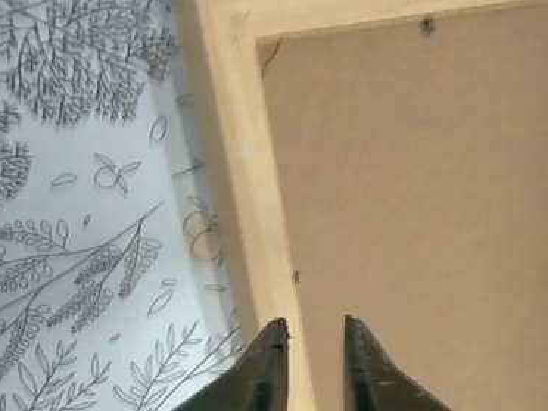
The scene depth at the spot at (467, 16) is 22 centimetres.
As far as I can tell, the spot at (195, 302) is 18 centimetres from the camera.
In this image, the spot at (523, 15) is behind the spot at (8, 305) by roughly 8 centimetres.
The spot at (463, 318) sits 24 centimetres from the camera.
From the lens, the spot at (83, 282) is about 16 centimetres away.
Going straight from the spot at (83, 282) to the spot at (463, 318) covers 16 centimetres.
The real-world distance between the spot at (195, 302) and the spot at (523, 15) is approximately 17 centimetres.
